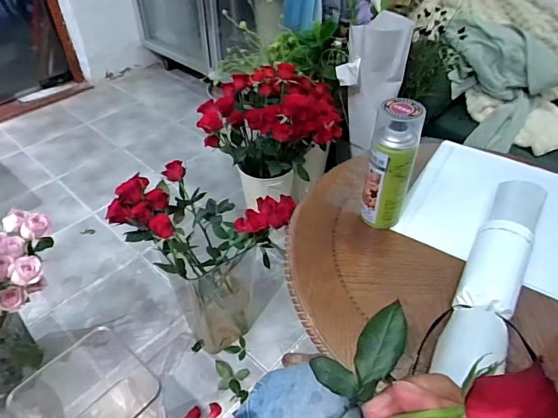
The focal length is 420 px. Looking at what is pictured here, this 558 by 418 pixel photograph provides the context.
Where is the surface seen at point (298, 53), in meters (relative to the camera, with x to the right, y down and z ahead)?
(0.065, -0.501, 1.340)

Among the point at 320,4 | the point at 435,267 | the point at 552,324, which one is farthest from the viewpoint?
the point at 320,4

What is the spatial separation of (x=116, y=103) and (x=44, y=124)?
358mm

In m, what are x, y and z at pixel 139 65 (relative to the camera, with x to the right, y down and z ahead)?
(-0.841, -0.861, 2.497)

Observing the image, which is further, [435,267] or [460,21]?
[460,21]

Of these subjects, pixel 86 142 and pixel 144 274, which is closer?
pixel 144 274

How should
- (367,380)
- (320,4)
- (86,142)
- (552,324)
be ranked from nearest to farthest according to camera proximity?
(367,380), (552,324), (320,4), (86,142)

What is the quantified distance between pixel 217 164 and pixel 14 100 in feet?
4.536

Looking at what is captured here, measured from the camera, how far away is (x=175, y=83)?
2.338m

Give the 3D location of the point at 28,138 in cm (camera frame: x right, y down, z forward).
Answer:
(-118.6, -33.5, 196.7)

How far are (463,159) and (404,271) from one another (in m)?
0.331

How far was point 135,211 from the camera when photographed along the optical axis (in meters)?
0.890

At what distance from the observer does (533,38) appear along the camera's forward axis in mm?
1357

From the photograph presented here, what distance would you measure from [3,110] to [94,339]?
1.685m

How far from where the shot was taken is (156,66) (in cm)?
254.8

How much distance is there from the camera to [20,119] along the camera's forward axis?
209.9 cm

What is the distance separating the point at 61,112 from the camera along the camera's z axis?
2.143m

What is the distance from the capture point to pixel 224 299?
1.121m

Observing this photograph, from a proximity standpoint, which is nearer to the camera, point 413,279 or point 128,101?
point 413,279

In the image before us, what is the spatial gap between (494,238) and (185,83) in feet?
6.614

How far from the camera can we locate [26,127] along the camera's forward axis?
2.040m

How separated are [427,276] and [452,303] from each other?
72 millimetres

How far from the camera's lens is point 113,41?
233.8cm
